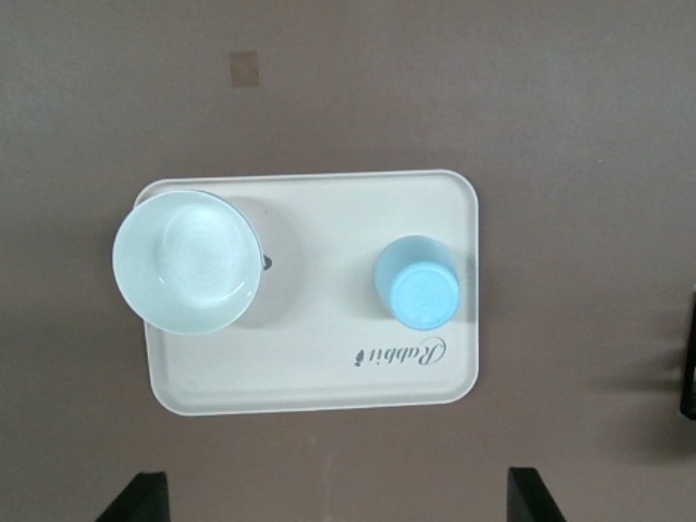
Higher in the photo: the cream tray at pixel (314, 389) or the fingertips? the cream tray at pixel (314, 389)
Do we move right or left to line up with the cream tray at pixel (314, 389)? left
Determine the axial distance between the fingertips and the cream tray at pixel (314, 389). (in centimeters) approx. 37.2 cm
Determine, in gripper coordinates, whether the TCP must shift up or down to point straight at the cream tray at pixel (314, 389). down
